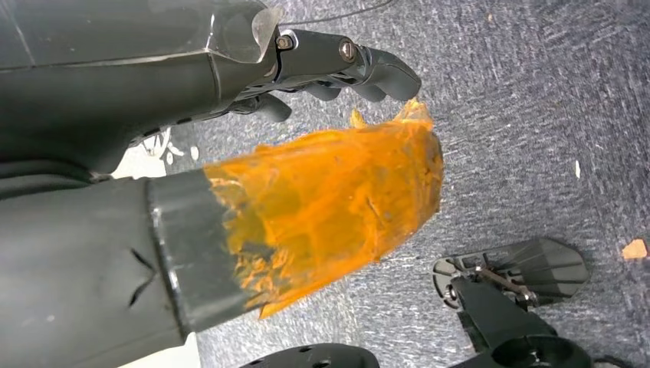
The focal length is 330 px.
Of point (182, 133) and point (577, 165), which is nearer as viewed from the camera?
point (577, 165)

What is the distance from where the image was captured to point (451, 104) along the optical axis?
572mm

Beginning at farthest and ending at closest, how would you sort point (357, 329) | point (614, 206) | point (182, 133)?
1. point (182, 133)
2. point (357, 329)
3. point (614, 206)

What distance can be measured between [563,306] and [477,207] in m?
0.187

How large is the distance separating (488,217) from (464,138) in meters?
0.138

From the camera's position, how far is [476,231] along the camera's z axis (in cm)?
56.2

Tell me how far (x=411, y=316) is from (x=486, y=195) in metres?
0.285

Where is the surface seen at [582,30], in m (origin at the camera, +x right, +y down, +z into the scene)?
(0.352, -0.214, 0.450)

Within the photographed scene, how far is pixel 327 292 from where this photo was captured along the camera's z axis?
2.638 ft

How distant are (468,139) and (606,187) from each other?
0.196m

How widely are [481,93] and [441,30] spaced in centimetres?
13.6

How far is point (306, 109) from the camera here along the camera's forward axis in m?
0.791

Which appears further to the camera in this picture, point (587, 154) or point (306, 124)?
point (306, 124)

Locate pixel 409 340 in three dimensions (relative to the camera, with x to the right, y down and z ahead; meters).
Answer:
(0.172, 0.313, 0.671)

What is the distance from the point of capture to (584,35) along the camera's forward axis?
44.9 cm

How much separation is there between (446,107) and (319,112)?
0.296 meters

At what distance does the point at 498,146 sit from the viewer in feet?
1.732

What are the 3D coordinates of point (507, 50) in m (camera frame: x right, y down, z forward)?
(0.282, -0.210, 0.510)

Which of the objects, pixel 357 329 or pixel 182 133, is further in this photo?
pixel 182 133

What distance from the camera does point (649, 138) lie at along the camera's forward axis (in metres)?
0.416

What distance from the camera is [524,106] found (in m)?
0.499

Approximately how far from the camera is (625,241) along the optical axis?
0.440 meters

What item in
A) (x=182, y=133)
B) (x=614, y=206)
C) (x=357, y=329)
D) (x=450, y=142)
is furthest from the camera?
(x=182, y=133)
